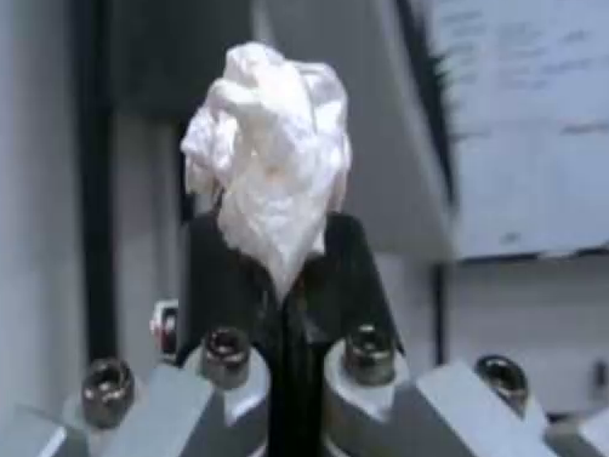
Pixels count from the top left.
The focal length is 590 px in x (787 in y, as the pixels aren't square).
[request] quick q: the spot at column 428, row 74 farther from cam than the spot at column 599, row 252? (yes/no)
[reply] no
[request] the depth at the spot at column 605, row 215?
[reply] 2.69 meters
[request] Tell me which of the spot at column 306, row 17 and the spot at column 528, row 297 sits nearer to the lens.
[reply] the spot at column 306, row 17
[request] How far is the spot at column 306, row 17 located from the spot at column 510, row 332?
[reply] 1.70 meters
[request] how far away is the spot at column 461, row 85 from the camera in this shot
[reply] 2.68 meters
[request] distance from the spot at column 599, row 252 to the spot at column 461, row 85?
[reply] 0.77 meters
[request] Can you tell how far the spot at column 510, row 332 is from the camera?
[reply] 2.87 meters
